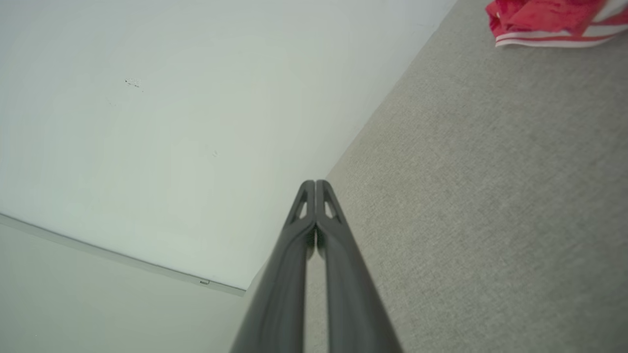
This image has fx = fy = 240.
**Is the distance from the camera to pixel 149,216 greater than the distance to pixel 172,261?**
Nope.

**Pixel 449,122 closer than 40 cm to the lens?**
Yep.

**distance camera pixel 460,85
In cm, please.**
24.4

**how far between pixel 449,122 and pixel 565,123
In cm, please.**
9.5

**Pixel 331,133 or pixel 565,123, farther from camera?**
pixel 331,133

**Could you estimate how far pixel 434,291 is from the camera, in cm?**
17.6

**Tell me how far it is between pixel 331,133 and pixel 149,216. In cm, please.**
71.3

